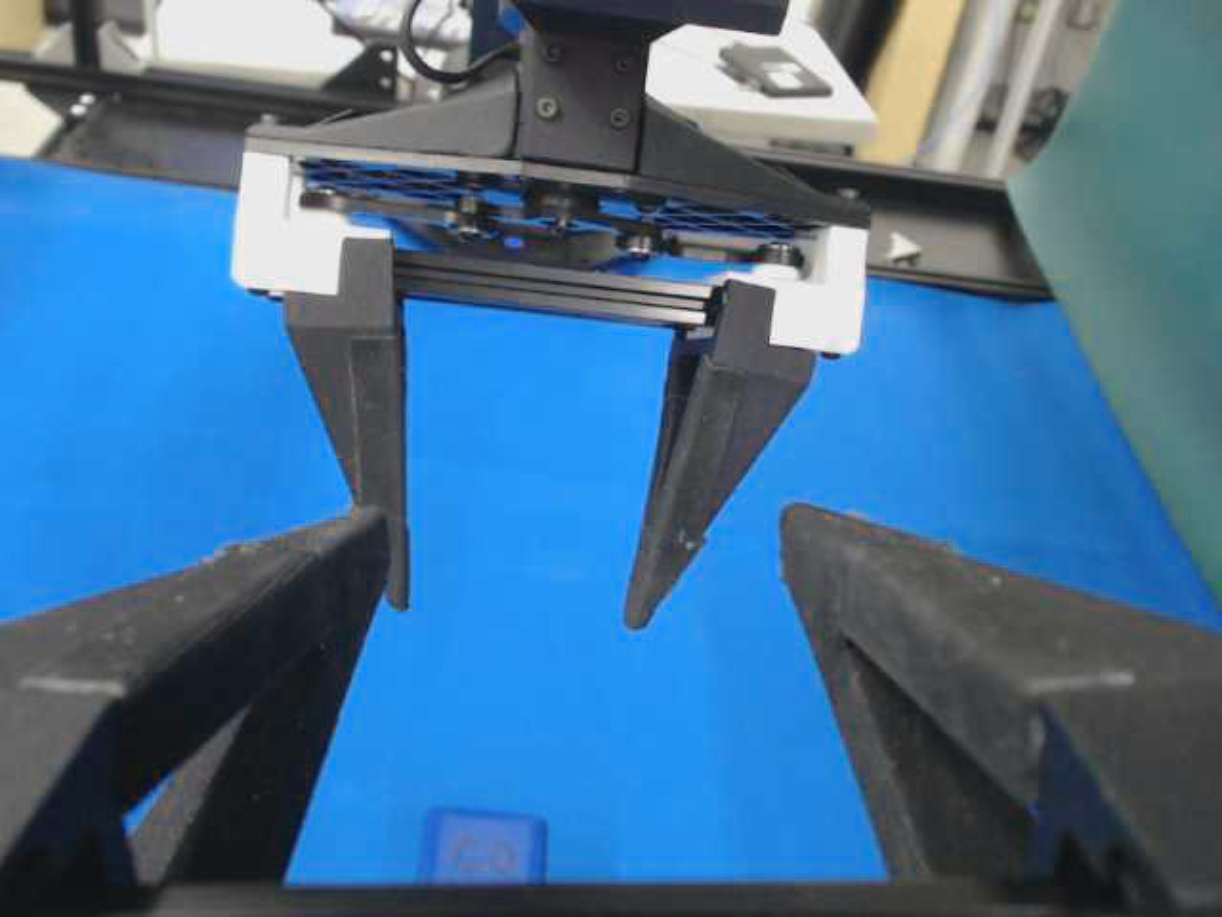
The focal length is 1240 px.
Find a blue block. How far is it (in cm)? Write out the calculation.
Pixel: (472, 849)
Endpoints: (422, 846), (545, 846)
Apparent span = 545 − 422 = 123 px
Physical span ≈ 4.2 cm
Depth = focal length × physical span / apparent span = 1240 × 4.2 / 123 = 42.3 cm
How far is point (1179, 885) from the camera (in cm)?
7.8
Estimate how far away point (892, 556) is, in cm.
12.4
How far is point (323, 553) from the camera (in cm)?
13.0
